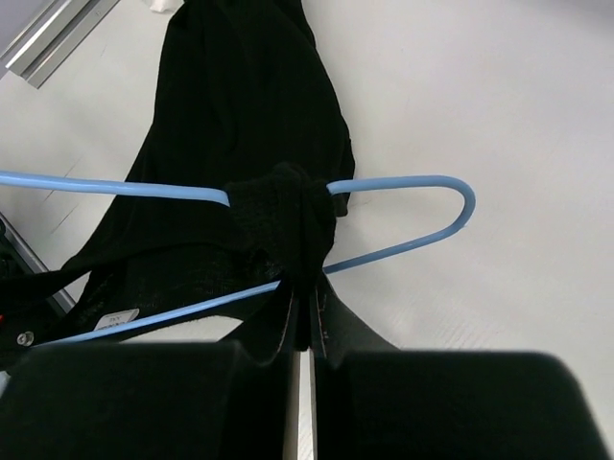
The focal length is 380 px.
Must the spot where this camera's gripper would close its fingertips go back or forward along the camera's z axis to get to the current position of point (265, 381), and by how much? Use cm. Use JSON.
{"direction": "back", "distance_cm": 10.5}

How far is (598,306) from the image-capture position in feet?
0.825

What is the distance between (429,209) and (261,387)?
10.81 inches

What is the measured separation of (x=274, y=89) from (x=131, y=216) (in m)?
0.171

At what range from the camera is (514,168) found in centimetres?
29.2

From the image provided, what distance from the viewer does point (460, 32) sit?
339 millimetres

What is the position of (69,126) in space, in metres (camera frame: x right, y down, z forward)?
(-0.276, -0.125, 0.428)

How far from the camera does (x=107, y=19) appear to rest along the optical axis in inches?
18.45

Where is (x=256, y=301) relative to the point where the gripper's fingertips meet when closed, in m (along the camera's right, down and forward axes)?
(-0.038, 0.034, 0.139)

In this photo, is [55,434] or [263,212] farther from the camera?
[263,212]

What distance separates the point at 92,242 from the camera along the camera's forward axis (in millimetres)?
338

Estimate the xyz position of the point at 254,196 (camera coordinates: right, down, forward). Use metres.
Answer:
(-0.016, -0.011, 0.112)

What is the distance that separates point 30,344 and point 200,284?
0.614 ft

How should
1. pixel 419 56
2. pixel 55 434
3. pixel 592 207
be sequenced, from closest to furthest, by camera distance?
pixel 55 434 < pixel 592 207 < pixel 419 56

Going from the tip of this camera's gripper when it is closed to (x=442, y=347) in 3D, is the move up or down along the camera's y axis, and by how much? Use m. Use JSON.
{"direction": "down", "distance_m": 0.063}

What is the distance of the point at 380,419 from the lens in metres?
0.030

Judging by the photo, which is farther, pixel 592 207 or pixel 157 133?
pixel 157 133

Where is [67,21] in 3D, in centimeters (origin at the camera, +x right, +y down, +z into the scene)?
(-29.0, -25.8, 44.7)

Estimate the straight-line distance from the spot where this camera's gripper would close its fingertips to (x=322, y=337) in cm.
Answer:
6.8

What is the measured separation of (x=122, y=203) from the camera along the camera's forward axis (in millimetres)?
349

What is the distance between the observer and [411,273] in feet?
0.942

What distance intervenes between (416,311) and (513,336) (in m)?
0.067

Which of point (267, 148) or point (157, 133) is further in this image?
point (157, 133)

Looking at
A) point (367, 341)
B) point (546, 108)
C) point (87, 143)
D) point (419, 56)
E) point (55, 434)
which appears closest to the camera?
point (55, 434)

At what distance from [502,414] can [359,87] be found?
35.3cm

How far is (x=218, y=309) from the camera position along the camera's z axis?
292 mm

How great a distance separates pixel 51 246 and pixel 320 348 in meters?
0.408
